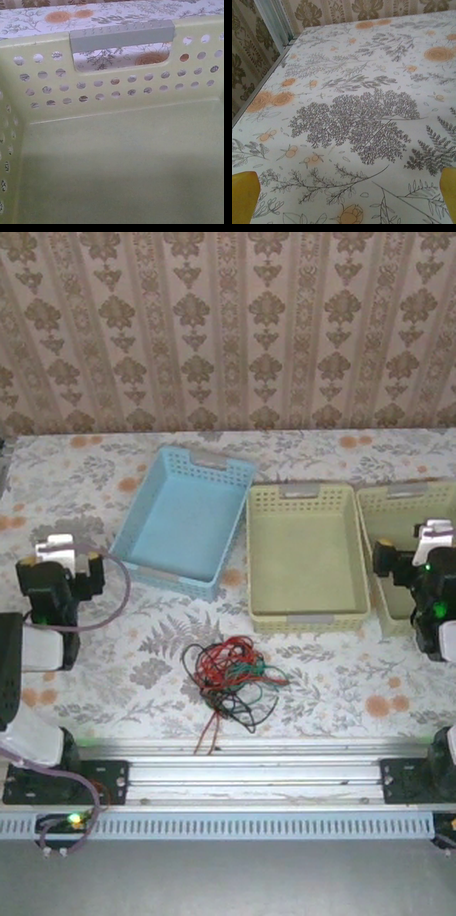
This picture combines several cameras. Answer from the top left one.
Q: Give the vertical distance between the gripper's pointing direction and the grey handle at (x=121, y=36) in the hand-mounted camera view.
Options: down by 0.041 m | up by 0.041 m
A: up by 0.041 m
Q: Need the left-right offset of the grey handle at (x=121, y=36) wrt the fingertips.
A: Right by 0.013 m
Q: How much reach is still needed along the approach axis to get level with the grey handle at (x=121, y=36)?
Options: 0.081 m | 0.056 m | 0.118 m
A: 0.118 m
